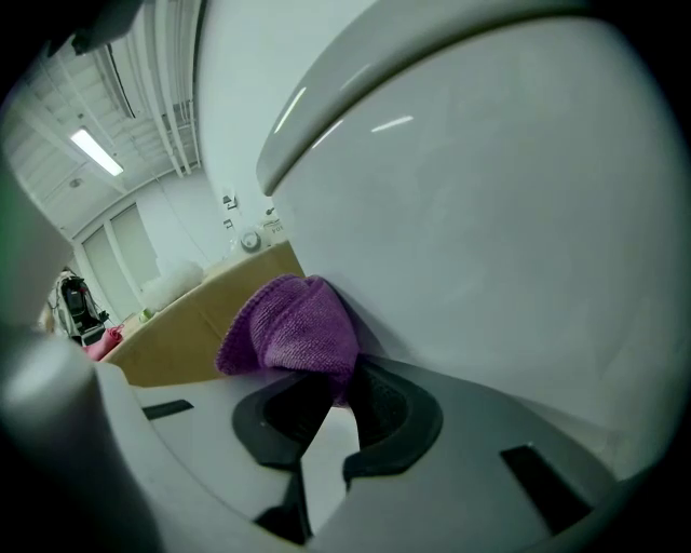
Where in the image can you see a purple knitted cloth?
(292, 324)

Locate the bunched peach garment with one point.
not in view

